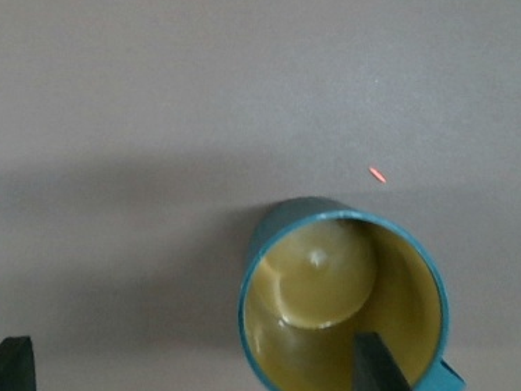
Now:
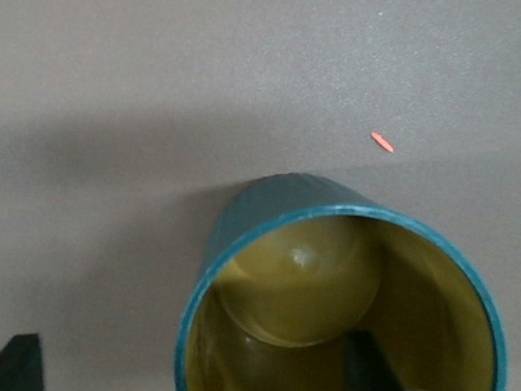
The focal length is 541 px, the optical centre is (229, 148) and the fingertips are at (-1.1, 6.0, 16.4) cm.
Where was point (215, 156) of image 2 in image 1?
[250, 184]
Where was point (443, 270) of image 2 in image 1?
[417, 268]
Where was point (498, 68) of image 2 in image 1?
[464, 122]
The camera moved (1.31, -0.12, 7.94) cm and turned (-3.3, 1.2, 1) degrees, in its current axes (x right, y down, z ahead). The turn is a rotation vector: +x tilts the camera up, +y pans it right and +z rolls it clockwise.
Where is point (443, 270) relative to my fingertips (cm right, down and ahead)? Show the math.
Match in image 1: (417, 268)
Lens distortion: small
Without the rotation = (417, 268) rotated by (3.3, -1.2, -1) degrees = (404, 232)
Shift in x = 404 - 443 = -39 px
Pixels from centre = 404 - 229 = 175 px
Depth = (focal length · move right - pixels from centre · move ahead) / shift = (541 · 1.31 - 175 · 7.94) / (-39) = (708.71 - 1389.5) / (-39) = -680.79 / (-39) = 17.5 cm
Right of the camera = (x - centre x) · depth / focal length = (443 - 229) · 17.5 / 541 = 6.9 cm
Down from the camera = (y - centre y) · depth / focal length = (270 - 148) · 17.5 / 541 = 3.9 cm
Offset = (right, down, depth) - fingertips = (6.9, 3.9, 17.5) - (-1.1, 6.0, 16.4) = (8.0, -2.1, 1.1) cm
Is that point where the fingertips would close? no
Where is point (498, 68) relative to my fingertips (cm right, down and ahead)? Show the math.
Match in image 1: (464, 122)
Lens distortion: small
Without the rotation = (464, 122) rotated by (3.3, -1.2, -1) degrees = (451, 87)
Shift in x = 451 - 498 = -47 px
Pixels from centre = 451 - 229 = 222 px
Depth = (focal length · move right - pixels from centre · move ahead) / shift = (541 · 1.31 - 222 · 7.94) / (-47) = (708.71 - 1762.68) / (-47) = -1053.97 / (-47) = 22.4 cm
Right of the camera = (x - centre x) · depth / focal length = (498 - 229) · 22.4 / 541 = 11.1 cm
Down from the camera = (y - centre y) · depth / focal length = (68 - 148) · 22.4 / 541 = -3.3 cm
Offset = (right, down, depth) - fingertips = (11.1, -3.3, 22.4) - (-1.1, 6.0, 16.4) = (12.2, -9.3, 6.0) cm
Is that point where the fingertips would close? no
